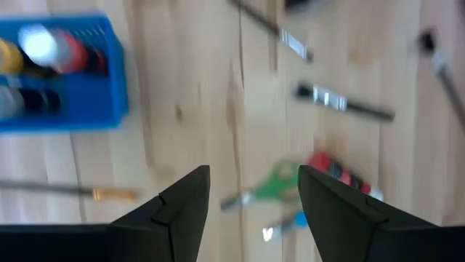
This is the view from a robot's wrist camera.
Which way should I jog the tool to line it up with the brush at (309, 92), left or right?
I'm going with right.
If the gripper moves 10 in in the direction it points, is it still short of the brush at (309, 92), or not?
No.
